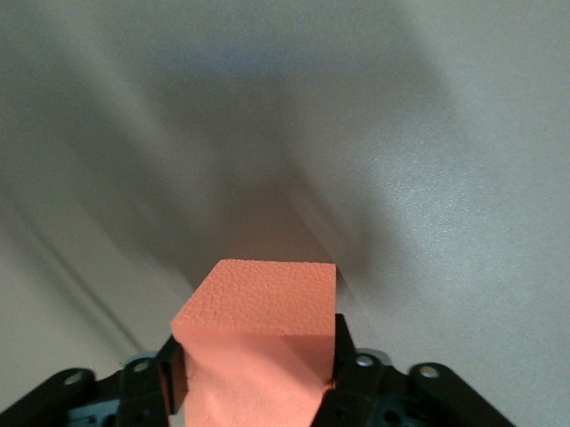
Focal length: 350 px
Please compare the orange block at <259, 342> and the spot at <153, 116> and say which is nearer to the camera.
The orange block at <259, 342>.
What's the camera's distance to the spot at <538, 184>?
Roughly 14.4 cm.
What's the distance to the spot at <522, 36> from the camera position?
Roughly 13.2 cm.
